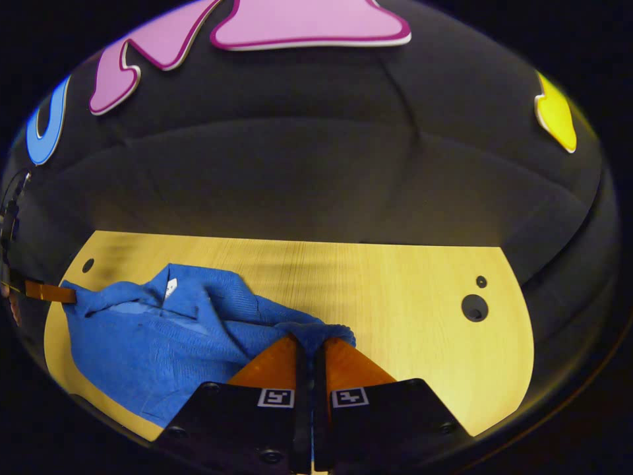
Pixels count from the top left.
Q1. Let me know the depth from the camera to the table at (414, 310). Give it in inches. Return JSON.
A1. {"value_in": 9.9}

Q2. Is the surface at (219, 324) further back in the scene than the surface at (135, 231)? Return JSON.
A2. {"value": false}

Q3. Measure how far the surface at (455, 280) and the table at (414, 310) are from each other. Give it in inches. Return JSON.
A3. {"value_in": 4.0}

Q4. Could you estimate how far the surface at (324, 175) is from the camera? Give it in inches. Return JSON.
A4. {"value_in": 8.7}

